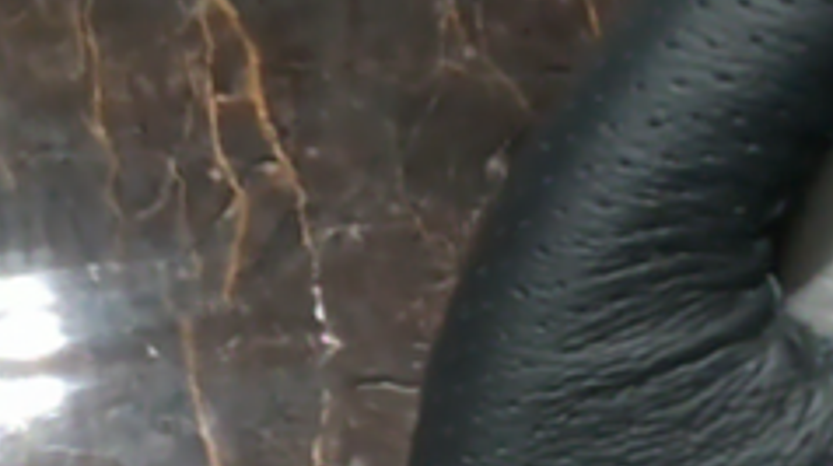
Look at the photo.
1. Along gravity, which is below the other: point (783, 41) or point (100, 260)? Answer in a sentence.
It's point (100, 260).
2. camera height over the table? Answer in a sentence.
The camera is at 34.9 centimeters.
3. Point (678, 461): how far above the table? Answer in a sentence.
Its height is 17.2 centimeters.
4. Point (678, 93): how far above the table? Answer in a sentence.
It's 20.5 centimeters up.
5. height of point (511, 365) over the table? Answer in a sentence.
Its height is 18.0 centimeters.
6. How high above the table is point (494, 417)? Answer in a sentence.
Its height is 17.5 centimeters.
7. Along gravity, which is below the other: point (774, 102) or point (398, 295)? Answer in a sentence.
Point (398, 295) is lower.
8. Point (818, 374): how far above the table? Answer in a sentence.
It's 17.7 centimeters up.
